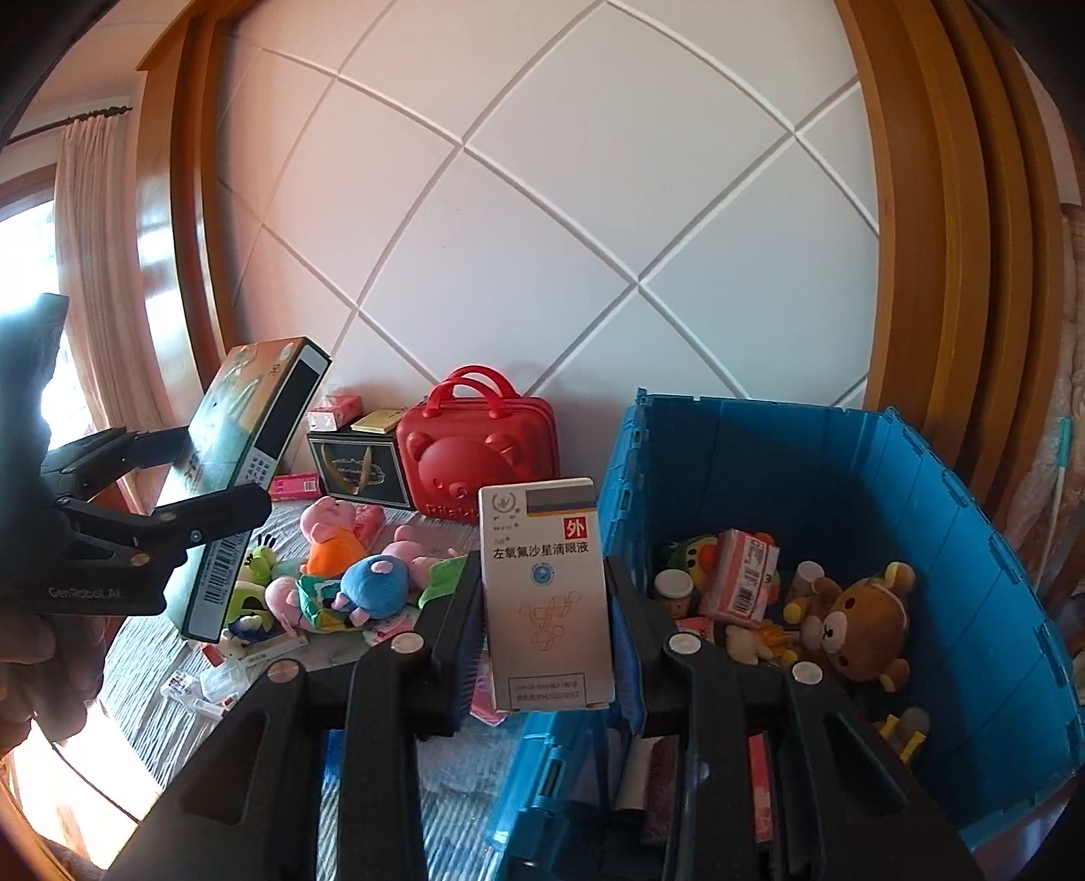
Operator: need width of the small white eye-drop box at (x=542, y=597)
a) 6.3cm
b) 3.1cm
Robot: b) 3.1cm
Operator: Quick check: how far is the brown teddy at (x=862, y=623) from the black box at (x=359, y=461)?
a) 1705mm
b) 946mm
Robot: b) 946mm
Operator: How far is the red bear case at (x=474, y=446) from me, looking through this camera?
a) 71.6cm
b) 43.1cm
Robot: a) 71.6cm
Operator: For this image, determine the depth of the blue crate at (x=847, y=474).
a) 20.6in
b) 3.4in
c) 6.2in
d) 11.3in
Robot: a) 20.6in
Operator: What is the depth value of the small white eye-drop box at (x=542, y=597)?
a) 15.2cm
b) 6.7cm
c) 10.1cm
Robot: c) 10.1cm
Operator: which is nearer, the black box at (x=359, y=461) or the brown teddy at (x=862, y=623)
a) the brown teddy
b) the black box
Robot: a) the brown teddy
